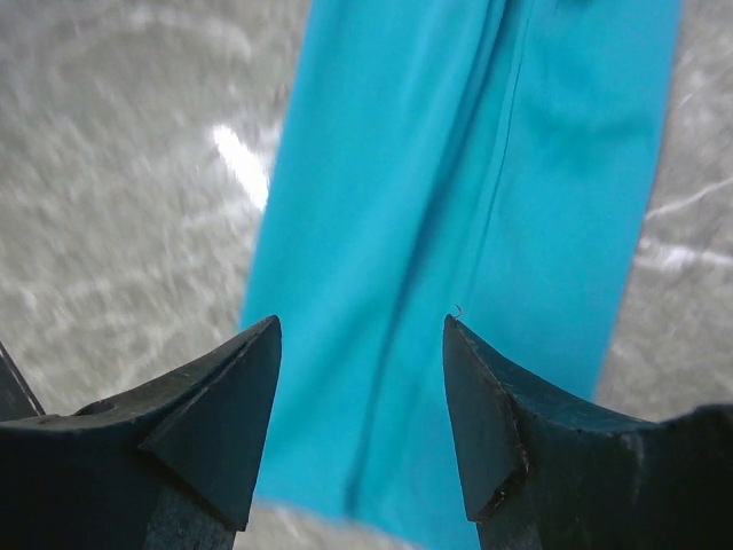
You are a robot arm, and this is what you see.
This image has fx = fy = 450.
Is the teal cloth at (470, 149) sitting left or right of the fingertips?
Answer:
It's right for the teal cloth at (470, 149).
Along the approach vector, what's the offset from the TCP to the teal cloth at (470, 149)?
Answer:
Something like 146 mm.
